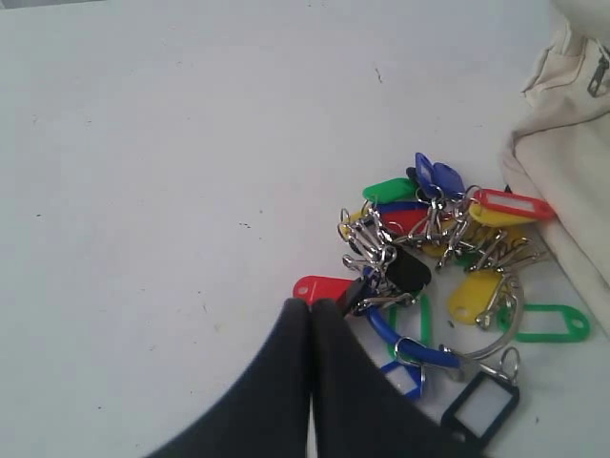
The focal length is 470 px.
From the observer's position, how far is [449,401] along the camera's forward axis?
23.1 centimetres

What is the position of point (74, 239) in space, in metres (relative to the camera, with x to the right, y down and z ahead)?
(-0.158, 0.022, 0.326)

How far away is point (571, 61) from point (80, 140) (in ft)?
1.377

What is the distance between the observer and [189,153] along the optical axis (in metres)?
0.390

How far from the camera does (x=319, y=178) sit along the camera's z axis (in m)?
0.357

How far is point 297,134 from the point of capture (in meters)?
0.400

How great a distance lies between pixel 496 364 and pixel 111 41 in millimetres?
526

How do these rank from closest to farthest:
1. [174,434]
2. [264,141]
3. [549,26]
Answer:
1. [174,434]
2. [264,141]
3. [549,26]

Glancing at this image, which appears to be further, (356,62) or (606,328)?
(356,62)

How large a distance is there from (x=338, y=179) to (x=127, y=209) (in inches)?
6.21

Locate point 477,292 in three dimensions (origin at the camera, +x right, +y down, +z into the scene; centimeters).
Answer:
(9.9, 4.8, 26.9)

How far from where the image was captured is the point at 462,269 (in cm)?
28.4

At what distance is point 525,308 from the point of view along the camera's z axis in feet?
0.866

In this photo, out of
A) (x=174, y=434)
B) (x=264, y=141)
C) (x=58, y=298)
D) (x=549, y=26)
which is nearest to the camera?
(x=174, y=434)

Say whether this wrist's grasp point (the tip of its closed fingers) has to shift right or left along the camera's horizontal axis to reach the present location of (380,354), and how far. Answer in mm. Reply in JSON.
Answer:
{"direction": "right", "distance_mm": 39}

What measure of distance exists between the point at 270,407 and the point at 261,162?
0.313 metres

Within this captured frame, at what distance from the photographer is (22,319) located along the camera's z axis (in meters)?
0.283

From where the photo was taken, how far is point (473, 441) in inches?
8.54

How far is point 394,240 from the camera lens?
28.6 cm

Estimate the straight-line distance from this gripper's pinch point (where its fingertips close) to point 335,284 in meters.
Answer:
0.161

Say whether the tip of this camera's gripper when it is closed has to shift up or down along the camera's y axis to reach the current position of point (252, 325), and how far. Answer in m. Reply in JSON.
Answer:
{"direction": "down", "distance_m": 0.036}

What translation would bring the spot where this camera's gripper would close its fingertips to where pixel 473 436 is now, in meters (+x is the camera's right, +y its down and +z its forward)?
(0.076, 0.073, 0.099)

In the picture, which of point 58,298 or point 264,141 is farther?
point 264,141

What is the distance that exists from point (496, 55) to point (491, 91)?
67 millimetres

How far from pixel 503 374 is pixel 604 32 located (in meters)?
0.198

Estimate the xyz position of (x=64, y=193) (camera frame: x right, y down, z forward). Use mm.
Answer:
(-183, -11, 363)

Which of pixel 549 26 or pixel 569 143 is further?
pixel 549 26
